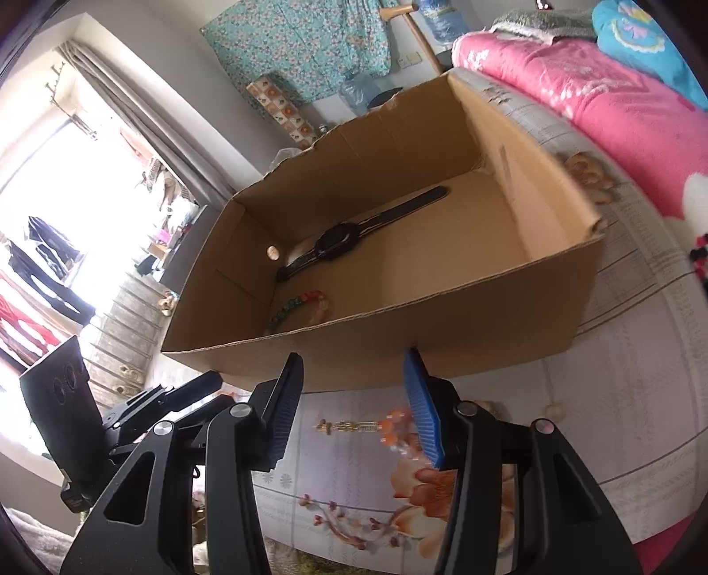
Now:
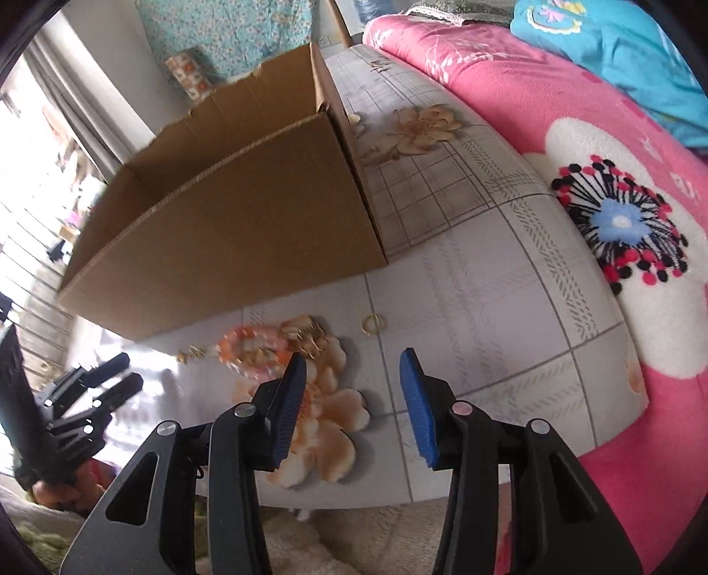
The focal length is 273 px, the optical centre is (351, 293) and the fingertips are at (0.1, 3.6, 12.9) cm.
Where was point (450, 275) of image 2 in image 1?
[623, 365]
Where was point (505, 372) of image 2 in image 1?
[652, 457]
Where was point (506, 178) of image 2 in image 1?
[664, 254]
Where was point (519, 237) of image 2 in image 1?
[677, 325]
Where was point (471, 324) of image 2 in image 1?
[635, 414]
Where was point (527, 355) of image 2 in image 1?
[668, 442]
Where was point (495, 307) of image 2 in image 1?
[655, 397]
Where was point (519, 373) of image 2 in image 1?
[660, 457]
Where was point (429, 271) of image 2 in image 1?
[606, 360]
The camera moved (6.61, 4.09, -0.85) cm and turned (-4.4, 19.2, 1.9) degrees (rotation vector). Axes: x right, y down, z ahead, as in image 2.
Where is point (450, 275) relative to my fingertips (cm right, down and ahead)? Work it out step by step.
Match in image 1: (623, 365)
Lens distortion: too large to triangulate
Depth ≈ 16.1 cm
Right of the camera ≈ 6.2 cm
Down from the camera ≈ -1.1 cm
From the fingertips = (right, down, depth) - fingertips = (6.2, -1.1, 16.1) - (0.1, 3.6, 12.9) = (6.1, -4.7, 3.2) cm
Would closing now pinch that exact spot? no
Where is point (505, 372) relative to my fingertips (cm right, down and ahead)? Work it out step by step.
Match in image 1: (652, 457)
Lens distortion: too large to triangulate
Depth ≈ 12.4 cm
Right of the camera ≈ 8.2 cm
Down from the camera ≈ 4.2 cm
From the fingertips = (right, down, depth) - fingertips = (8.2, 4.2, 12.4) - (0.1, 3.6, 12.9) = (8.1, 0.6, -0.5) cm
Would closing now pinch that exact spot? no
